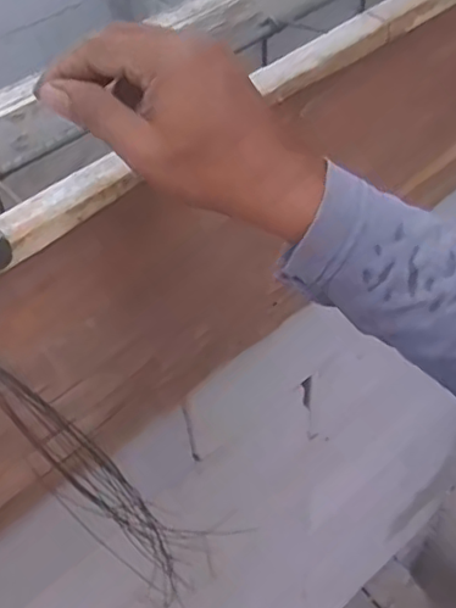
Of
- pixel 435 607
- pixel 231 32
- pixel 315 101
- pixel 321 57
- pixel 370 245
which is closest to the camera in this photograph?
pixel 370 245

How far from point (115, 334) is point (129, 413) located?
0.099 metres

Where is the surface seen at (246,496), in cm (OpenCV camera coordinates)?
(5.7, 56.7, 207.2)

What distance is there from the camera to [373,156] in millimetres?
928

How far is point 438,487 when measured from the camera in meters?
2.045

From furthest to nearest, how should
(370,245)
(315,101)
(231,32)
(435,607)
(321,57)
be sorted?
(435,607)
(315,101)
(231,32)
(321,57)
(370,245)

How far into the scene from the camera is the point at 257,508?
81.83 inches

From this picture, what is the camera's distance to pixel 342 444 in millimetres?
2049

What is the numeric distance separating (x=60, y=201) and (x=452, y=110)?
0.602 m

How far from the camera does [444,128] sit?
0.901 meters

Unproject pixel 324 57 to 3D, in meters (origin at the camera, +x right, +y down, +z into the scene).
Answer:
(0.078, -0.197, 0.561)

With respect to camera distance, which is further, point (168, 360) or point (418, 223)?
point (168, 360)

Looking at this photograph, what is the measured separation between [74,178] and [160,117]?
0.155m

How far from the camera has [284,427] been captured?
2.044 meters

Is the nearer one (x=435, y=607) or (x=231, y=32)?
(x=231, y=32)

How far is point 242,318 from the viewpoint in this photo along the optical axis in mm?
735

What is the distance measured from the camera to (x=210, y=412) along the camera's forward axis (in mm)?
1994

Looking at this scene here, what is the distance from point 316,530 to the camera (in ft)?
6.919

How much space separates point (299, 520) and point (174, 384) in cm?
152.2

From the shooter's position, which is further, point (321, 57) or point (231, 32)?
point (231, 32)

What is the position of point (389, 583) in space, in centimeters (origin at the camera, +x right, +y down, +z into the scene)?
(53.2, 91.6, 230.3)

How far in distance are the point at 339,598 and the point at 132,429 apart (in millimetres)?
1712

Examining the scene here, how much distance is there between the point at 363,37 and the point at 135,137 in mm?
308
